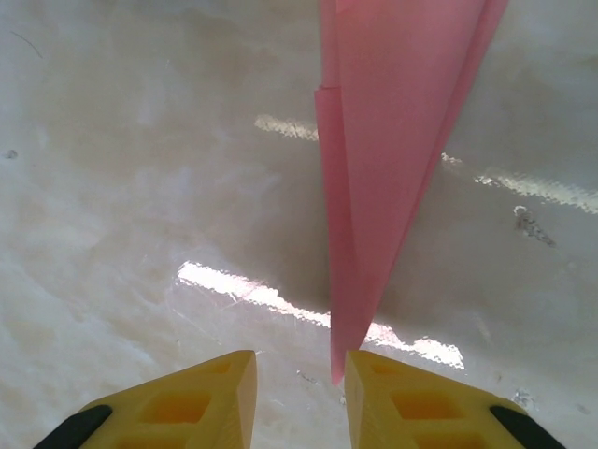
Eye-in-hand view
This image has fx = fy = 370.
the pink paper sheet located at <402, 60> offset above or below gripper aim (wrist camera): Up by 0.070 meters.
forward fingertip travel left to the pink paper sheet located at <402, 60>: 0.039 meters.
the pink paper sheet located at <402, 60> lateral side relative to the gripper: Right.
